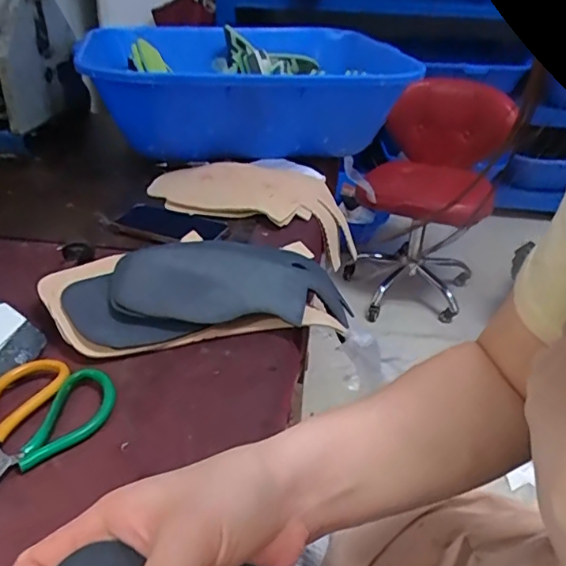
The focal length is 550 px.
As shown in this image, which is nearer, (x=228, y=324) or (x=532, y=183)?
(x=228, y=324)

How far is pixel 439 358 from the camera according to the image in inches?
14.21

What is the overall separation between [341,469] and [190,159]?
781 millimetres

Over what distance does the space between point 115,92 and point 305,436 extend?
0.720 meters

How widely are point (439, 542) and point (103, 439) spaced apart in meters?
0.280

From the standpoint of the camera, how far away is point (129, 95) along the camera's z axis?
2.769 ft

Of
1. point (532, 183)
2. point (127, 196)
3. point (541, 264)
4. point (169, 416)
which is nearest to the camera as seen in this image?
point (541, 264)

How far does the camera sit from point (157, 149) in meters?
0.920

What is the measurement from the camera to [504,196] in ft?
6.260

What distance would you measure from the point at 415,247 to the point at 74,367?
1.501 metres

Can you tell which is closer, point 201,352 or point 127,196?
point 201,352

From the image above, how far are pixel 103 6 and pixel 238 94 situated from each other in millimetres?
1780

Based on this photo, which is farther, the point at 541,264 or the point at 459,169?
the point at 459,169

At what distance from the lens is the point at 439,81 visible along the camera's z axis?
1.721 m

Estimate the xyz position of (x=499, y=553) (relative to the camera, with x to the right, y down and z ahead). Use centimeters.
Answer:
(15.8, 19.8, 40.5)

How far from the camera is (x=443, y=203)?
167.8 cm

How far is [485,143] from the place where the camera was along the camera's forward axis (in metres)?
1.762

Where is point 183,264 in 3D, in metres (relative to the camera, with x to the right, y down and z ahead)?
(-0.108, -0.020, 0.603)

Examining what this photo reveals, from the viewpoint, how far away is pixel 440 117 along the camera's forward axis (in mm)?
1720

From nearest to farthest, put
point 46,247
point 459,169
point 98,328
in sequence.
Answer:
point 98,328 < point 46,247 < point 459,169

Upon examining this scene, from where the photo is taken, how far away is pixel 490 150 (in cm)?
176.5

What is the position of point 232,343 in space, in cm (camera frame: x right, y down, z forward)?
(-5.1, 6.2, 56.6)

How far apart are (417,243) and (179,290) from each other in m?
1.418
